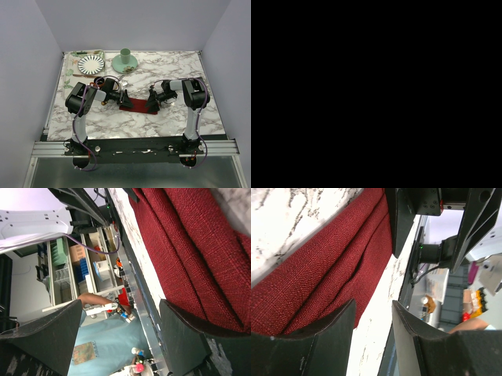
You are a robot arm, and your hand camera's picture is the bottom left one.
the cloth at (196, 247) ↔ the spot at (108, 287) distance: 227.9 centimetres
closer to viewer the spot at (126, 335) vs the cloth at (196, 247): The cloth at (196, 247)
range to the spot at (66, 253): 261.5 centimetres
the spot at (117, 274) → the spot at (188, 213) length: 227.5 centimetres
